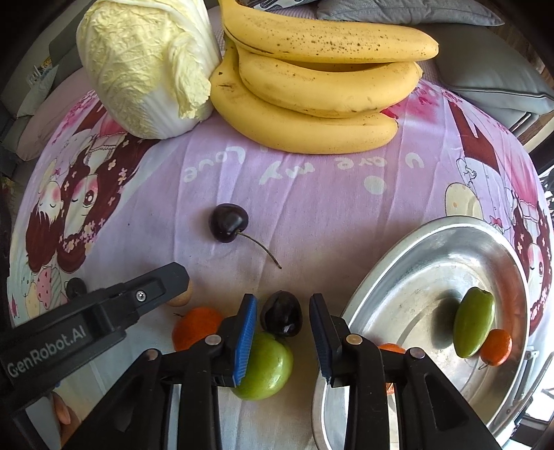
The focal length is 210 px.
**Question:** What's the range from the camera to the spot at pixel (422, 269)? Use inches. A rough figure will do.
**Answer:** Approximately 5 inches

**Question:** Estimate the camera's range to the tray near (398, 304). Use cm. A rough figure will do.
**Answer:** Approximately 13 centimeters

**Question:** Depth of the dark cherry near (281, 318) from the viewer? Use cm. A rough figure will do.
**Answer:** Approximately 12 centimeters

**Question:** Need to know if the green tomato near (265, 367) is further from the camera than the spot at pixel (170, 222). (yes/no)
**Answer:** No

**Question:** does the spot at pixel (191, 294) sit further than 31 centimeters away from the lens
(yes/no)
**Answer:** No

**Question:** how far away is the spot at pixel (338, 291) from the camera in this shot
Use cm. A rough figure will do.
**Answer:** Approximately 14 centimeters

